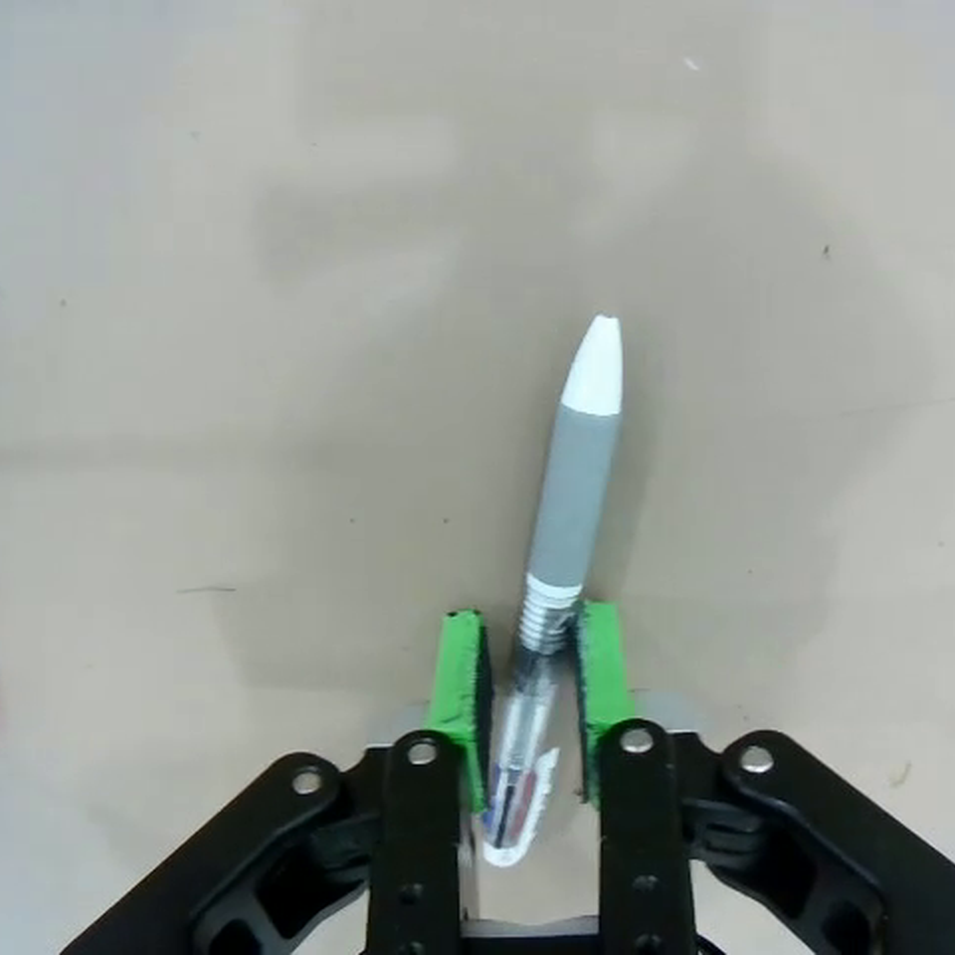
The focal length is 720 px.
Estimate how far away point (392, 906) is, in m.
0.075
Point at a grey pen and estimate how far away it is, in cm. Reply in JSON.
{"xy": [587, 422], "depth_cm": 12.5}
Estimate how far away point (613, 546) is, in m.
0.143
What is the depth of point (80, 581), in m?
0.143
